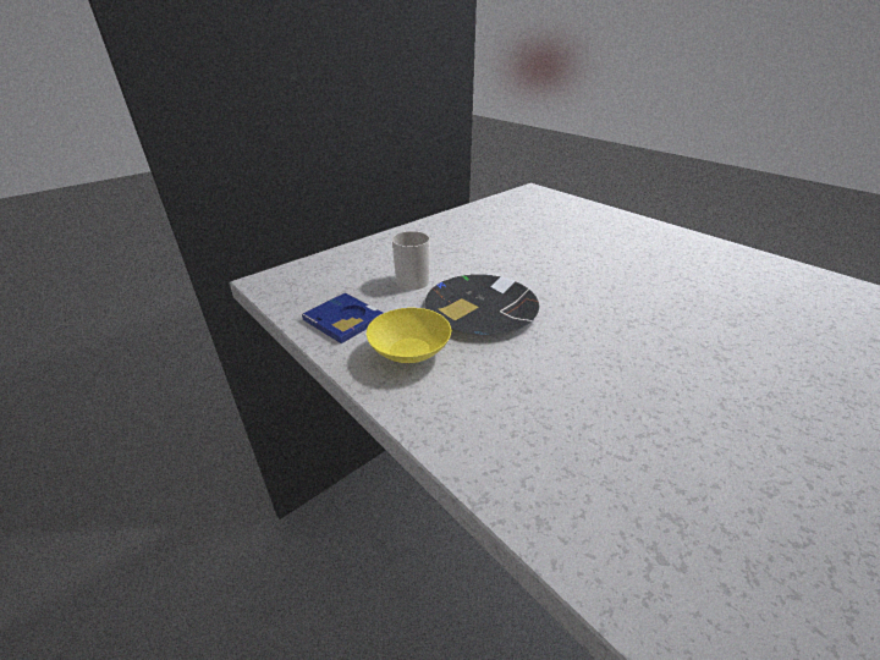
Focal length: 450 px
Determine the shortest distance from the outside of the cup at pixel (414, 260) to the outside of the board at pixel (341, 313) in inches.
About 2.8 inches
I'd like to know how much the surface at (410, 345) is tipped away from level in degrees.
About 0°
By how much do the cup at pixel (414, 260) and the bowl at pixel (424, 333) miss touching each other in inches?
About 3.8 inches
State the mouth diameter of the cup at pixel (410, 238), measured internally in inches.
About 2.0 inches
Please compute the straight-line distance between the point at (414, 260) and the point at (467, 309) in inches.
About 4.0 inches
